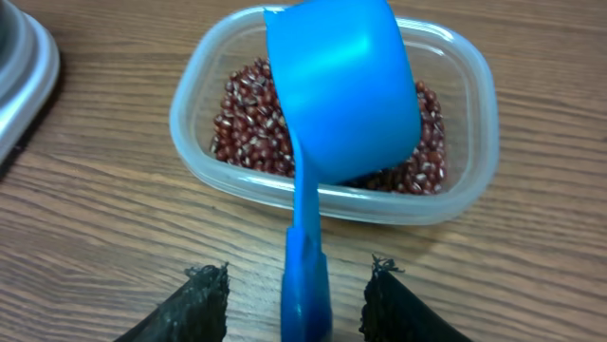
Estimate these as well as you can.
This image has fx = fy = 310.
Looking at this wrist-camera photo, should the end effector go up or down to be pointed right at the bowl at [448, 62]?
up
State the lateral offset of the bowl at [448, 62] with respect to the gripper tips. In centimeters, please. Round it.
right by 8 cm
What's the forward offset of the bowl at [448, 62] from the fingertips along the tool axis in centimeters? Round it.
11 cm
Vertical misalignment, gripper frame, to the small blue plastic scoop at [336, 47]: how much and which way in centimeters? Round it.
up by 6 cm
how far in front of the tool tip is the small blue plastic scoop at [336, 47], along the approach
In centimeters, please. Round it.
5 cm
